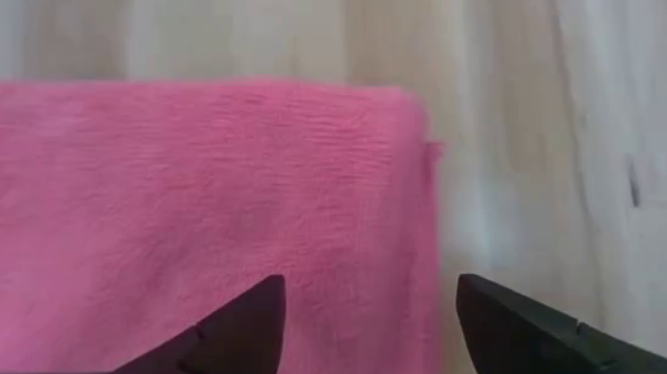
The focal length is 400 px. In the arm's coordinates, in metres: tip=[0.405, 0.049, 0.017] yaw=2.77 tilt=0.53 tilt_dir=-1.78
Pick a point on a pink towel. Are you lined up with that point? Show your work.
Pink towel: pixel (138, 194)
Where the gripper would land: (374, 286)
Gap right in the picture ≈ -0.081 m
Gap up in the picture ≈ 0.031 m
Picture right, in the arm's axes = (cos(yaw), sin(yaw)) = (cos(2.77), sin(2.77)) = (-0.932, 0.363)
Picture up, in the arm's axes = (-sin(yaw), cos(yaw)) = (-0.363, -0.932)
Move = gap right · picture right + gap up · picture up = -0.081 · (-0.932, 0.363) + 0.031 · (-0.363, -0.932) = (0.064, -0.058) m
Target = tip + move = (0.405, 0.049) + (0.064, -0.058) = (0.469, -0.009) m
Length of the move = √(0.064² + (-0.058)²) = 0.086 m
Lined up (within 0.02 m)? 0.086 ≥ 0.02, so no
